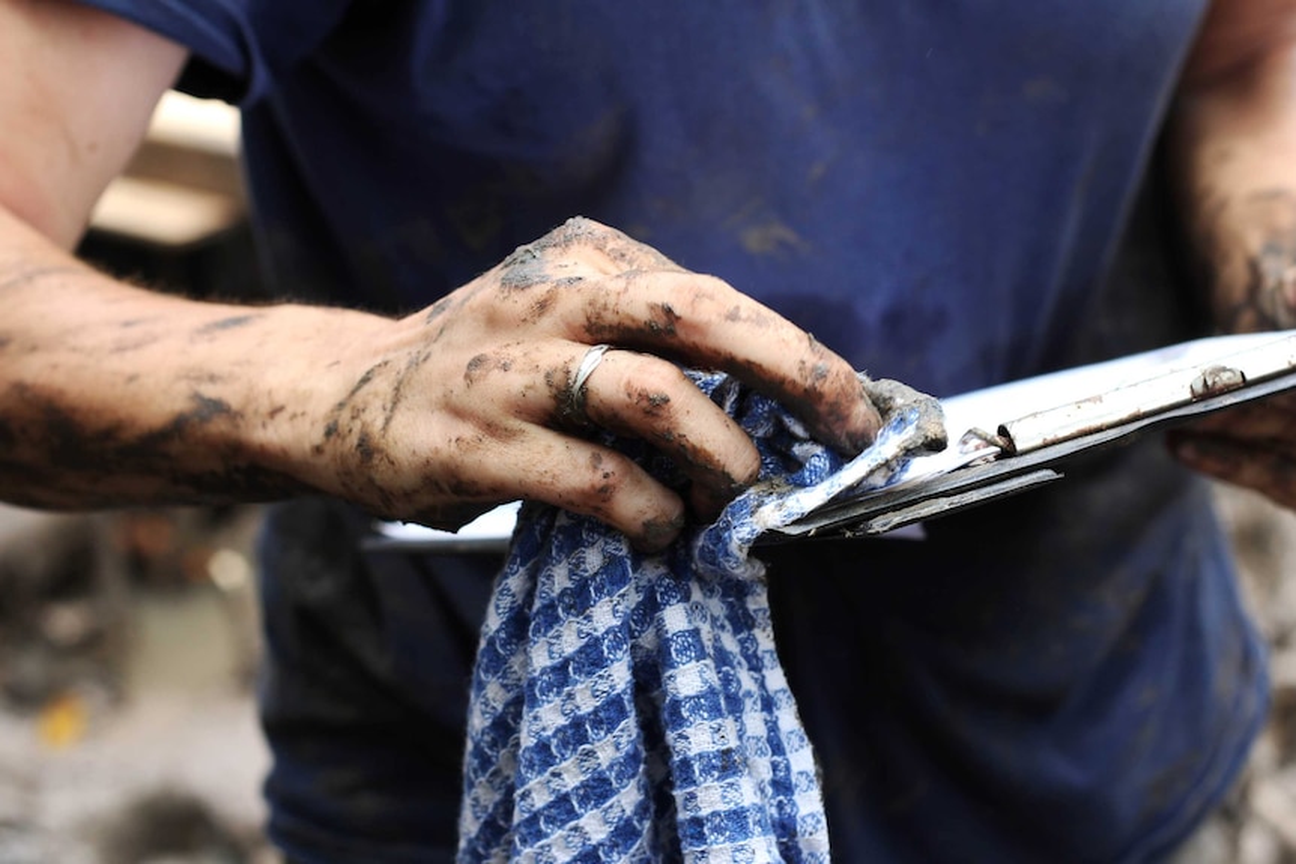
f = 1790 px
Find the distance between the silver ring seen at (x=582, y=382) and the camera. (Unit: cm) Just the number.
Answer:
49.7
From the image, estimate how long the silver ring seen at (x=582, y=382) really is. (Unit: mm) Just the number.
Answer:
22
